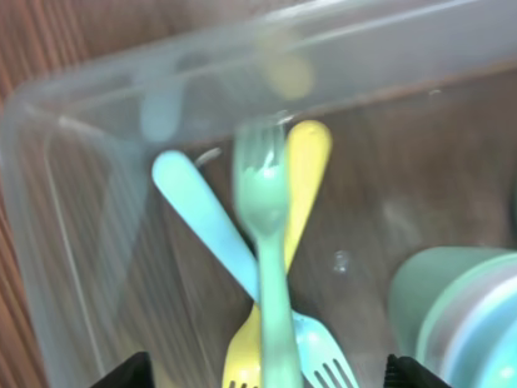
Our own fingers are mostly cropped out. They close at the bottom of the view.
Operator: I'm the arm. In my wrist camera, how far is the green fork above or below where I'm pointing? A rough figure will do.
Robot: The up/down move of the end effector in its own frame that lines it up with the green fork is 2 cm up.
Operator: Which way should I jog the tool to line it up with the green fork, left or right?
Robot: The green fork is positioned to the gripper's left.
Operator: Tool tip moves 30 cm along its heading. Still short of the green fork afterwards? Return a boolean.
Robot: false
